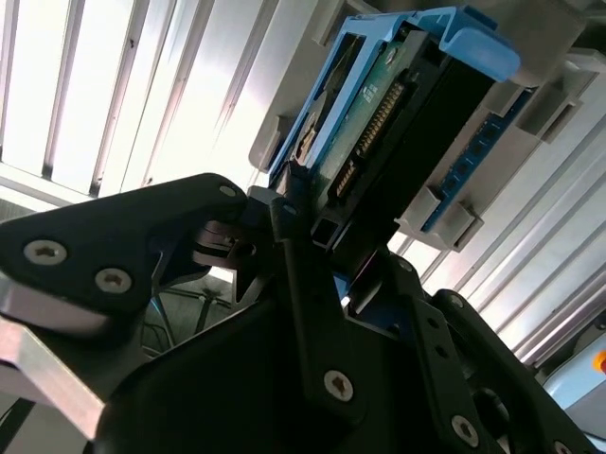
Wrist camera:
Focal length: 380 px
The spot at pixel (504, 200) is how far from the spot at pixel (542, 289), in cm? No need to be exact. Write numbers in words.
Thirteen centimetres.
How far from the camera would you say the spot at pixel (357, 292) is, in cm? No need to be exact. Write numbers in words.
Thirteen centimetres.
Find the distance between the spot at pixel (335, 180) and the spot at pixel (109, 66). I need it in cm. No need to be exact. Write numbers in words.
Twenty-five centimetres.
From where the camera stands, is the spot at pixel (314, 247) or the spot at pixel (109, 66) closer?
The spot at pixel (314, 247).
